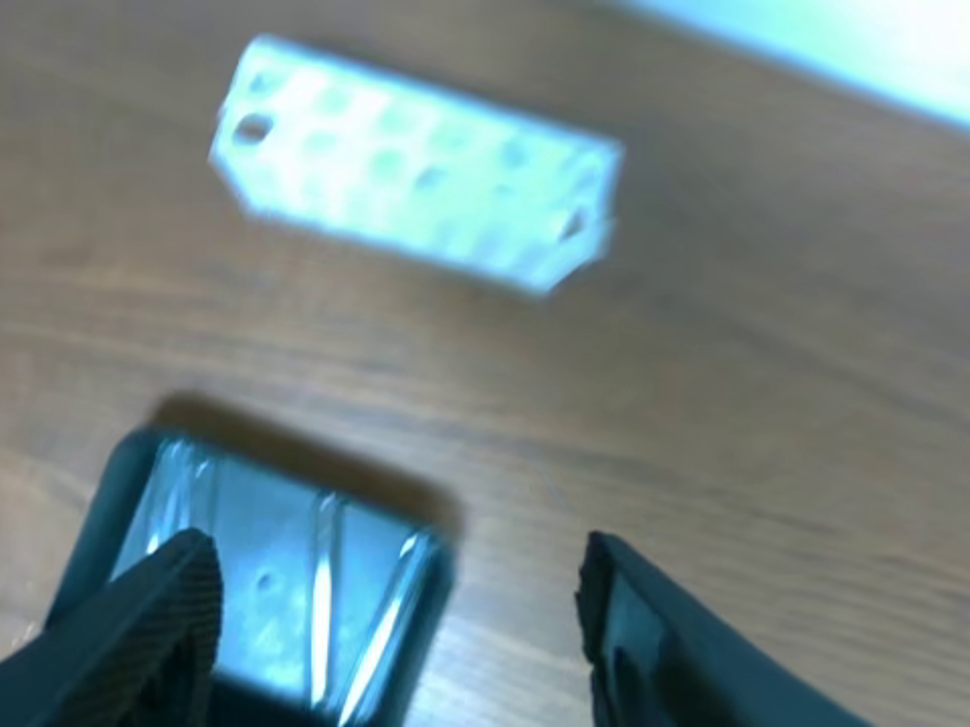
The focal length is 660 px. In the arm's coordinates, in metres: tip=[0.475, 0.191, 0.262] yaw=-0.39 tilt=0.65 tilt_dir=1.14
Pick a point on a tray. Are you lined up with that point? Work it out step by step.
Tray: pixel (138, 530)
Spot straight below the gripper: (382, 498)
Gap right in the picture: about -0.131 m
Gap up in the picture: about -0.020 m
Picture right, in the arm's axes = (cos(yaw), sin(yaw)) = (cos(-0.39), sin(-0.39)) = (0.925, -0.380)
Picture up, in the arm's axes = (-sin(yaw), cos(yaw)) = (0.380, 0.925)
Move = gap right * picture right + gap up * picture up = -0.131 * (0.925, -0.380) + (-0.020) * (0.380, 0.925) = (-0.129, 0.031) m
Goal = tip + move = (0.475, 0.191) + (-0.129, 0.031) = (0.346, 0.222) m
Distance to move = sqrt((-0.129)^2 + 0.031^2) = 0.133 m
Lined up (within 0.02 m)? 0.133 >= 0.02, so no
